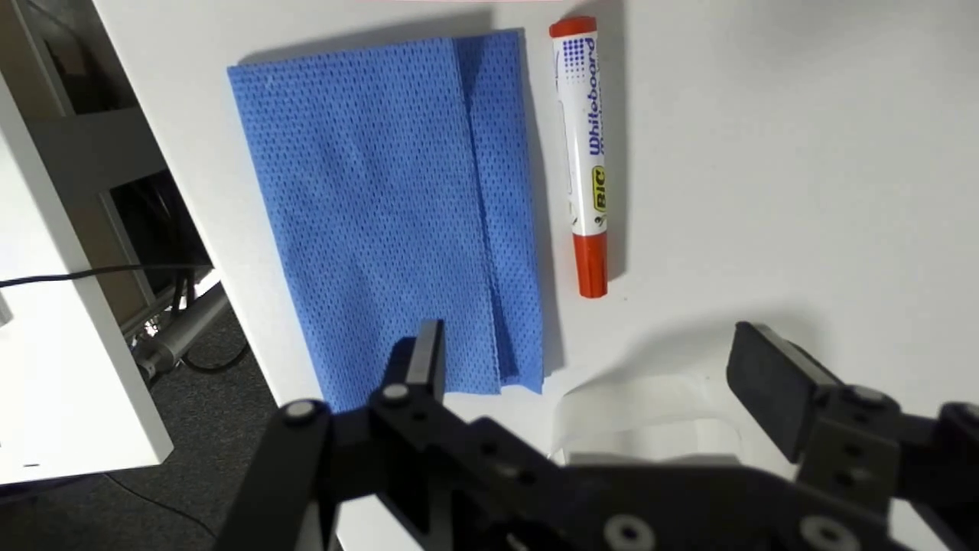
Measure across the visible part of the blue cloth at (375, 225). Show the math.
Real size ≈ 13.1 cm
Endpoints: (275, 236), (530, 210)
Apparent size = √((530 - 275)² + (236 - 210)²) = 256 px
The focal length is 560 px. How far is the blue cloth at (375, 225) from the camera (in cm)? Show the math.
Distance from the camera = focal length · real size / apparent size = 560 · 13.1 / 256 = 28.7 cm
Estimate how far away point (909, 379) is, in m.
0.34
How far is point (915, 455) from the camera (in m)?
0.12
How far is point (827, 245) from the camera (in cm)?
30.2
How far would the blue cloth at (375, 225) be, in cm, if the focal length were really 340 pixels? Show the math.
Distance from the camera = focal length · real size / apparent size = 340 · 13.1 / 256 = 17.4 cm
